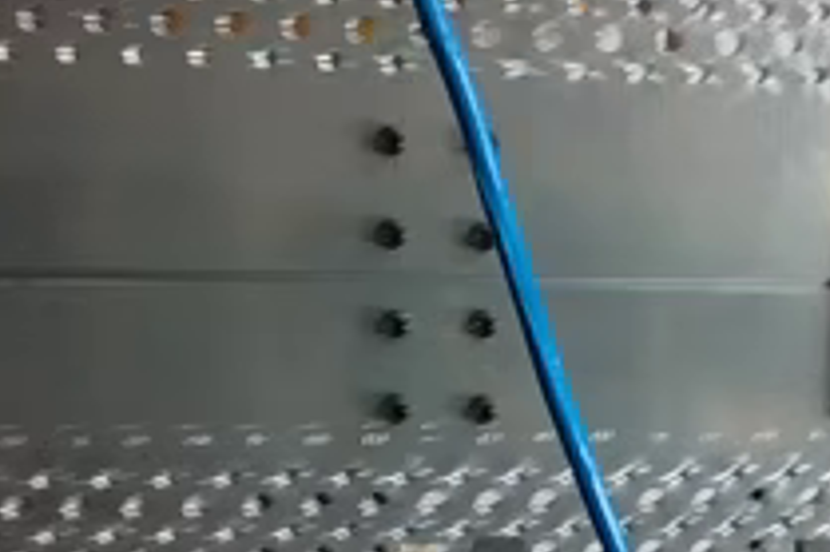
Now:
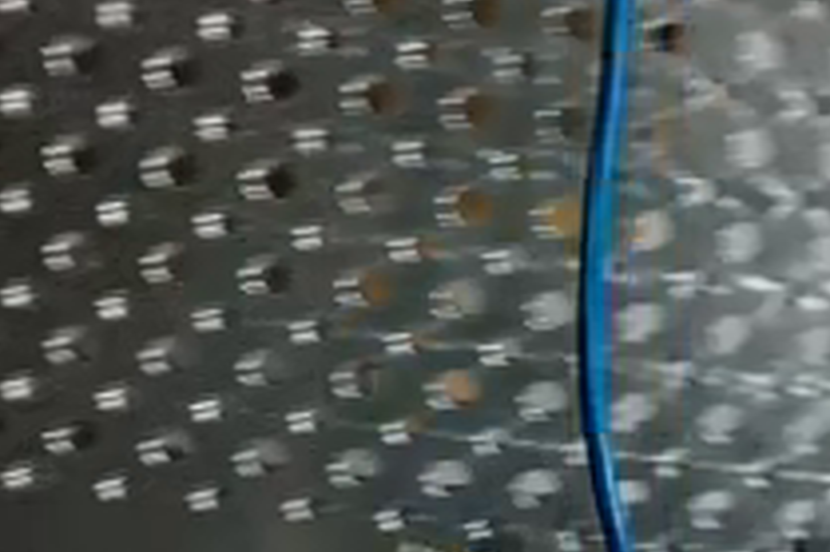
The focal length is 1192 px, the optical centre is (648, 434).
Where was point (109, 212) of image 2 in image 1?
out of view
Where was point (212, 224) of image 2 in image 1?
out of view
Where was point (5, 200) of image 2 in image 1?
out of view
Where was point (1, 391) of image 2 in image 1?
[371, 3]
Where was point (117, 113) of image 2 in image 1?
out of view
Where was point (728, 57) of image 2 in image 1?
out of view
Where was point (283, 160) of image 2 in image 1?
out of view
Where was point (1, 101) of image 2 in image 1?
out of view
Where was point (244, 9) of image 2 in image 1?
out of view
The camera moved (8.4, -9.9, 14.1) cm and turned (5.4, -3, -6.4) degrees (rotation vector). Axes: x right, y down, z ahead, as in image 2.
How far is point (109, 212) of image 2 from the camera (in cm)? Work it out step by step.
In image 1: out of view, so can't triangulate
Depth by eye ≈ 25.3 cm
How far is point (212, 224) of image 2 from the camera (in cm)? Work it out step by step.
In image 1: out of view, so can't triangulate
Depth by eye ≈ 25.5 cm
